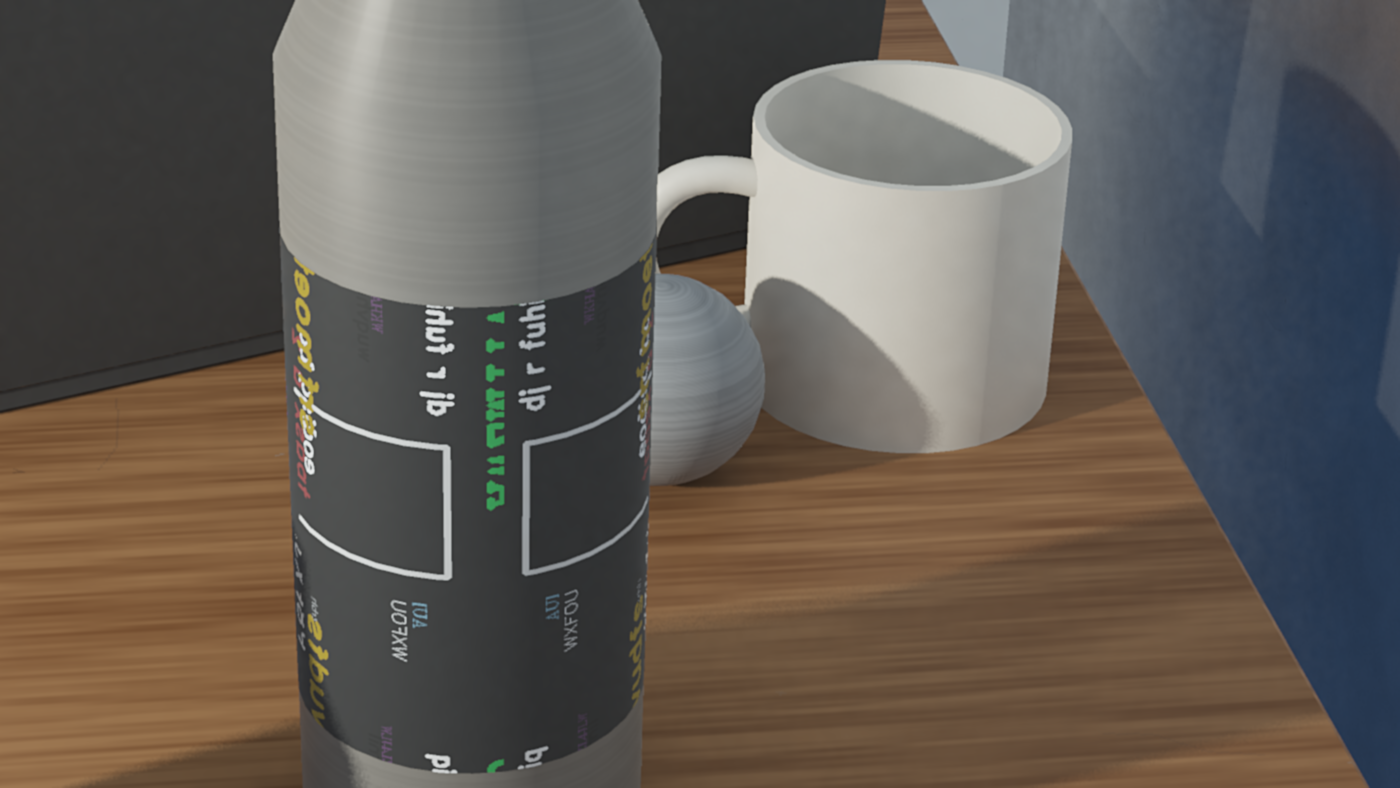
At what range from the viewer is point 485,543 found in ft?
1.947

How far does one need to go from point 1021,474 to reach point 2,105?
0.950 feet

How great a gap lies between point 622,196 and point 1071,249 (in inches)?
27.45

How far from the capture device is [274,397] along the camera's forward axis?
32.98 inches

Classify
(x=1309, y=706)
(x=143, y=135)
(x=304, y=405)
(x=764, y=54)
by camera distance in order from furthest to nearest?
(x=764, y=54), (x=143, y=135), (x=1309, y=706), (x=304, y=405)

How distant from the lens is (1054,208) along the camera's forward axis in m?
0.810

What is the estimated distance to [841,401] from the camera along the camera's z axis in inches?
32.21

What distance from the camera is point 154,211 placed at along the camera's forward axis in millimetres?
811

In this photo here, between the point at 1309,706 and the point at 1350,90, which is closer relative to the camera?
the point at 1309,706

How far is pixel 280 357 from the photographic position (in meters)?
0.858

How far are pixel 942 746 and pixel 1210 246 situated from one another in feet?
1.341

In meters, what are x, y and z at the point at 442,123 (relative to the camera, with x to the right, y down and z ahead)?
(-0.048, -0.050, 0.549)

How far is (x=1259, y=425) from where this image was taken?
102.2 cm

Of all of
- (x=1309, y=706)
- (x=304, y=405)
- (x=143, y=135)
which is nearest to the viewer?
(x=304, y=405)

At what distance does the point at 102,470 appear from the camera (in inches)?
31.49

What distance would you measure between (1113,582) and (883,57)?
0.347m

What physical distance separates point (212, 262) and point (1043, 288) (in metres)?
0.232

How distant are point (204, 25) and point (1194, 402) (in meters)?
0.450

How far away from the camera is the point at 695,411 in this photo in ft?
2.526

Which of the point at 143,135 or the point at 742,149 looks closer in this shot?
the point at 143,135

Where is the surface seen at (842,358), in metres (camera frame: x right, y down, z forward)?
(0.039, -0.010, 0.812)

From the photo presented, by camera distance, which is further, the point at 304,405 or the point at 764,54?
the point at 764,54

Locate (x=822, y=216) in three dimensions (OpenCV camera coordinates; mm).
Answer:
(33, -48, 796)
